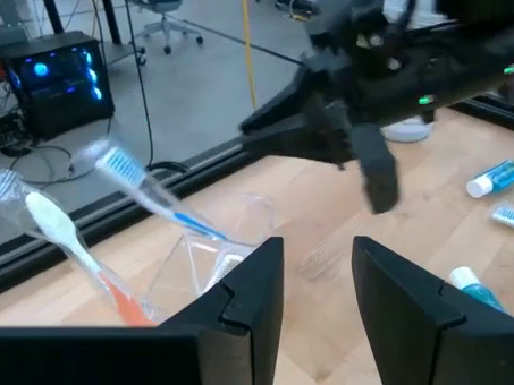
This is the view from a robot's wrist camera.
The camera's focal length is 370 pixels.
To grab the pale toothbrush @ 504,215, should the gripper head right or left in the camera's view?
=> right
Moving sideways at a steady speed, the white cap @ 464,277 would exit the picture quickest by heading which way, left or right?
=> right
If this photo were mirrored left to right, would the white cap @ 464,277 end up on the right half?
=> no
